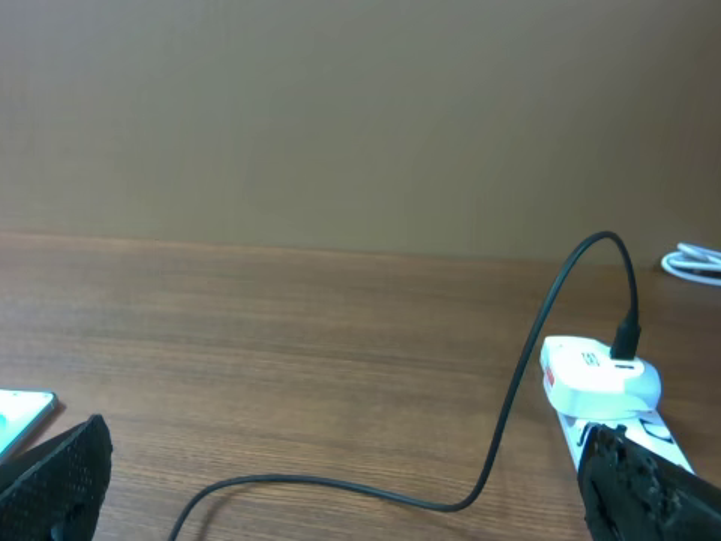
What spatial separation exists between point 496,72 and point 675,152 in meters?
0.227

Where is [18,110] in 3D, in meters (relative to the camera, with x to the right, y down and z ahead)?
(-0.438, -0.205, 0.606)

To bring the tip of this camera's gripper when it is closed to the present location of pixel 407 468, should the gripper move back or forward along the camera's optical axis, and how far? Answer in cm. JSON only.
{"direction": "forward", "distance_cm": 23.1}

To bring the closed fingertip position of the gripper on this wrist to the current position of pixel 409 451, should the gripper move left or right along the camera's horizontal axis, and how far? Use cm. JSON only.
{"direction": "right", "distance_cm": 3.7}

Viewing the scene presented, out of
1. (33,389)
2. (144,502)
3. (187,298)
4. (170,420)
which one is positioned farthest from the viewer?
(187,298)

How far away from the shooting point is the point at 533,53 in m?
0.531

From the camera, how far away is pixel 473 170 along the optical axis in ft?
1.945

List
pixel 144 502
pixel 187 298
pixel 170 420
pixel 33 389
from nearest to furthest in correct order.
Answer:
pixel 144 502 < pixel 170 420 < pixel 33 389 < pixel 187 298

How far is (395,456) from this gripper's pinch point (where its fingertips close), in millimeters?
259

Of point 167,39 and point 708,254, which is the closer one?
point 167,39

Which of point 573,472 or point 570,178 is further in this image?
point 570,178

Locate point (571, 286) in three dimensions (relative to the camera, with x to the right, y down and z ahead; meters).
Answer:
(0.248, 0.018, 0.579)

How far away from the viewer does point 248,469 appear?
32.0cm

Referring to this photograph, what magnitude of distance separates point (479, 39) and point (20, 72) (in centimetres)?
55.4

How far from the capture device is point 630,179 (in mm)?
583

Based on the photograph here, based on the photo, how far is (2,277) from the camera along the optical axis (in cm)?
55.9

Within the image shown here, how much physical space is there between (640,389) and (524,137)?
0.337 metres

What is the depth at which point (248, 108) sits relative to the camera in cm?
58.2

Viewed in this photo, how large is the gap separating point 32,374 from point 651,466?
460 mm

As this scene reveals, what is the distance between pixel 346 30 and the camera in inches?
21.09

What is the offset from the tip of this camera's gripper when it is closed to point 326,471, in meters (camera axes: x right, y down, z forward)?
(-0.020, 0.098, 0.228)

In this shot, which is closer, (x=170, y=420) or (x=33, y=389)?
(x=170, y=420)

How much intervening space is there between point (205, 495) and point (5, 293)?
387mm

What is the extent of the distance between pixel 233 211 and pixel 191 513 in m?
0.423

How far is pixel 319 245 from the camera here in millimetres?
653

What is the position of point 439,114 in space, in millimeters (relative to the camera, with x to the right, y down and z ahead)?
(91, -181, 567)

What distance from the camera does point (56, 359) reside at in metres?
0.420
